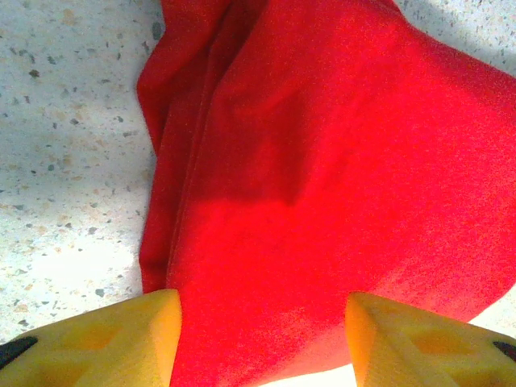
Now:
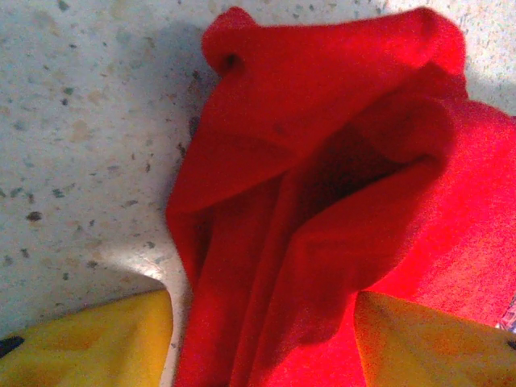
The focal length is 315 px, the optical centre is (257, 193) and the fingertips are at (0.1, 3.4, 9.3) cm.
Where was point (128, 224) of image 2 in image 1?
[102, 98]
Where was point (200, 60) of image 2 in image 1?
out of view
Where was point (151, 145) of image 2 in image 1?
[122, 39]
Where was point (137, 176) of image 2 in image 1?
[110, 61]
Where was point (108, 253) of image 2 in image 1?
[86, 117]
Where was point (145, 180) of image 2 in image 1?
[116, 65]
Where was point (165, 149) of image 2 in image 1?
[133, 44]
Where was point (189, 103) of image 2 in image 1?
[153, 10]
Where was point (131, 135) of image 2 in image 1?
[105, 27]
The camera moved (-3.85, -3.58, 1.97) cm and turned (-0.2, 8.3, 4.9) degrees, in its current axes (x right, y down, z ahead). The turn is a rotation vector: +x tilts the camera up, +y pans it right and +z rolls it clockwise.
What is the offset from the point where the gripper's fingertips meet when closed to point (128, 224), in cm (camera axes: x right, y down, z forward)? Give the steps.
In image 1: (102, 98)
Lens distortion: small
With the camera's turn undone = (102, 98) rotated by (0.2, -8.3, -4.9) degrees = (32, 105)
Shift in y = 105 - 224 = -119 px
Pixels from centre = 105 - 193 = -88 px
Depth = (focal length * move down - pixels from centre * move ahead) / shift = (315 * (-3.58) - (-88) * 1.97) / (-119) = (-1127.7 - (-173.36)) / (-119) = -954.34 / (-119) = 8.0 cm
Right of the camera = (x - centre x) * depth / focal length = (128 - 257) * 8.0 / 315 = -3.3 cm
Down from the camera = (y - centre y) * depth / focal length = (224 - 193) * 8.0 / 315 = 0.8 cm
Offset = (right, down, depth) - fingertips = (-3.3, 0.8, 8.0) - (0.1, 3.4, 9.3) = (-3.4, -2.6, -1.3) cm
Between the fingers? no
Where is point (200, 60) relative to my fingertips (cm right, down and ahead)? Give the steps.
In image 1: out of view, so can't triangulate
Estimated depth ~ 7.8 cm
Right of the camera = (x - centre x) * depth / focal length = (200 - 257) * 7.8 / 315 = -1.4 cm
Down from the camera = (y - centre y) * depth / focal length = (60 - 193) * 7.8 / 315 = -3.3 cm
Offset = (right, down, depth) - fingertips = (-1.4, -3.3, 7.8) - (0.1, 3.4, 9.3) = (-1.5, -6.7, -1.5) cm
Between the fingers? no
